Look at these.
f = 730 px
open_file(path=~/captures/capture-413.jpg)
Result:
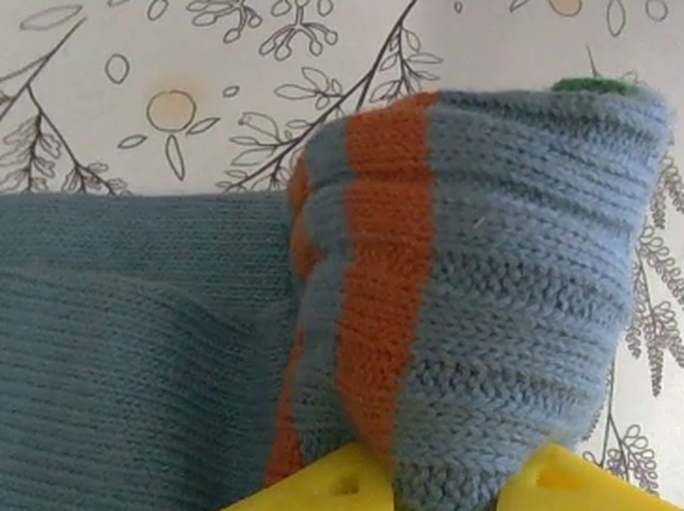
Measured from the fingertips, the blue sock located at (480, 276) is 3 cm away.
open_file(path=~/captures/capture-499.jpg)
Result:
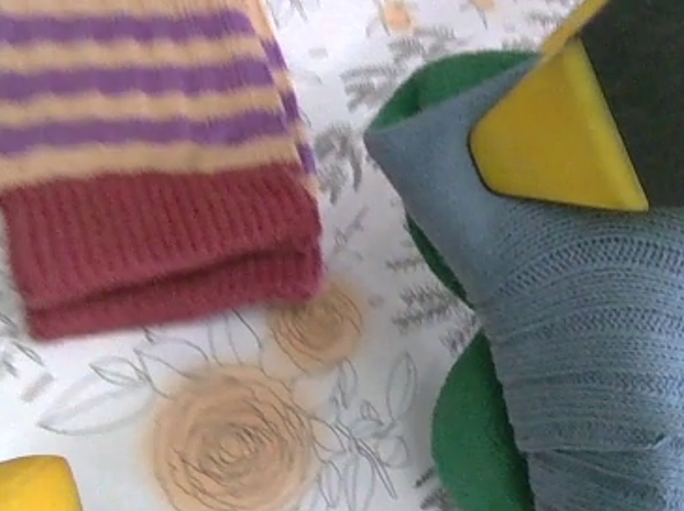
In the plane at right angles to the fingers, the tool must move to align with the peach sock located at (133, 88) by 9 cm left and 1 cm up.
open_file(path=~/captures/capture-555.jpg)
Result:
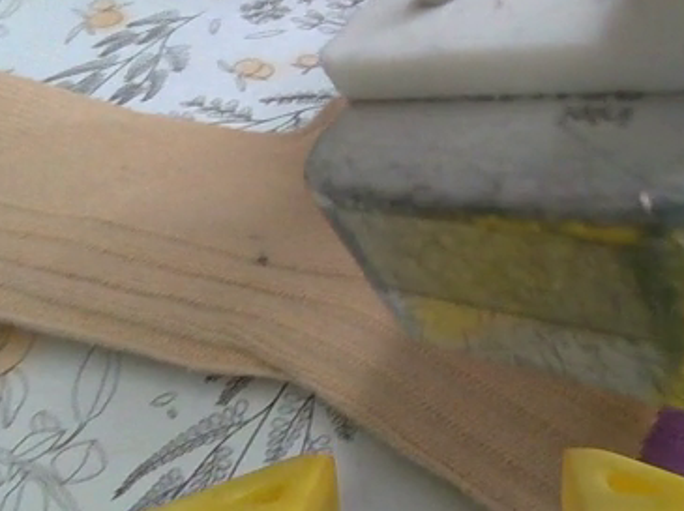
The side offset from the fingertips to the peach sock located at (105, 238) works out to 8 cm left.
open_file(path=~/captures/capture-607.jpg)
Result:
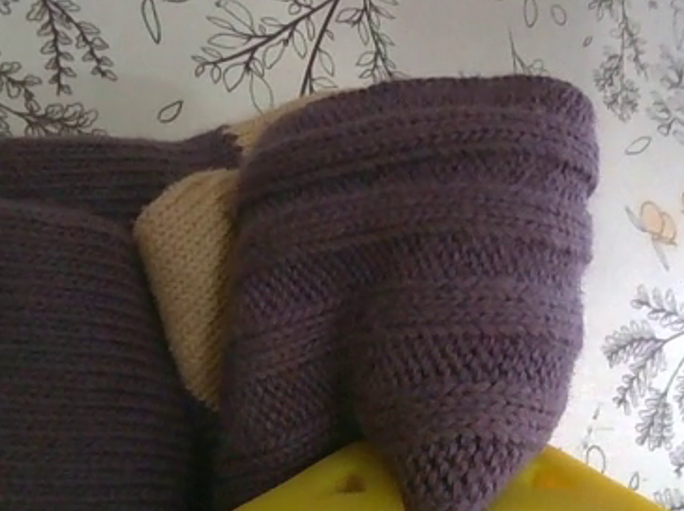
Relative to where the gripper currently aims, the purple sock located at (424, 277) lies 0 cm left and 3 cm up.
